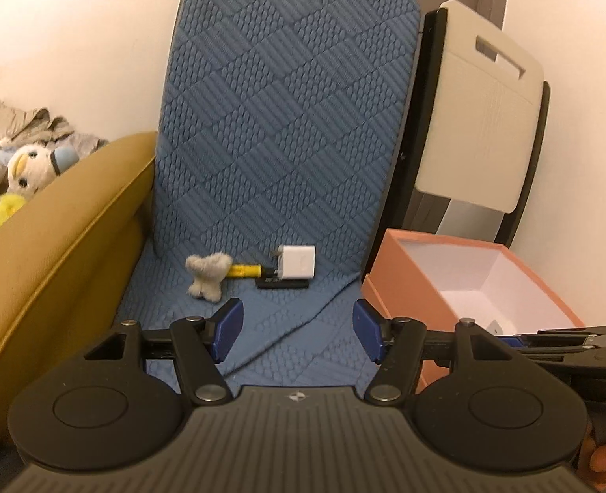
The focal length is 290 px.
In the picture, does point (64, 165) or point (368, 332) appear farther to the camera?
point (64, 165)

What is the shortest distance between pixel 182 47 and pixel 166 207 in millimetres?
231

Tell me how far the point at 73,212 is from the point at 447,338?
30.7 cm

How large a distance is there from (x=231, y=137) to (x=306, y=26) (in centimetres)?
19.5

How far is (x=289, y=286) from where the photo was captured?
0.450 m

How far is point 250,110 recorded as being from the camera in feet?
1.221

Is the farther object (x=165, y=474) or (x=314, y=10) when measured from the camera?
(x=314, y=10)

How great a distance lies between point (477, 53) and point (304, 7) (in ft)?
0.949

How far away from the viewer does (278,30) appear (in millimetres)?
323

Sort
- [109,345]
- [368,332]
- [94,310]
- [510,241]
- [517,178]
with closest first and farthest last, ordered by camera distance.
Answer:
1. [109,345]
2. [368,332]
3. [94,310]
4. [517,178]
5. [510,241]

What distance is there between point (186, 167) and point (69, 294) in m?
0.250

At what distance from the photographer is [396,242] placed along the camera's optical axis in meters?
0.402

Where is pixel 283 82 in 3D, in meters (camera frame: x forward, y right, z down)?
(0.360, -0.027, -0.223)

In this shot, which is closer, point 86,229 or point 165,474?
point 165,474

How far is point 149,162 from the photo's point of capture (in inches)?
13.98

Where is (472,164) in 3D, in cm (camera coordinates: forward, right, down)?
(43.6, 29.4, -14.0)

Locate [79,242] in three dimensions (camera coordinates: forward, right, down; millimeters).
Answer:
(203, -195, -2)

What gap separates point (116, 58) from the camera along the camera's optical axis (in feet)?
1.813

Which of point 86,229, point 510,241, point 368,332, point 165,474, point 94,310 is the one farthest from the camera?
point 510,241

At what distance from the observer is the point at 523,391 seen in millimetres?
51

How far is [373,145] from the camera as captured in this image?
412mm

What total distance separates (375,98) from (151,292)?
0.418 metres

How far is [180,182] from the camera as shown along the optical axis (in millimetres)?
388
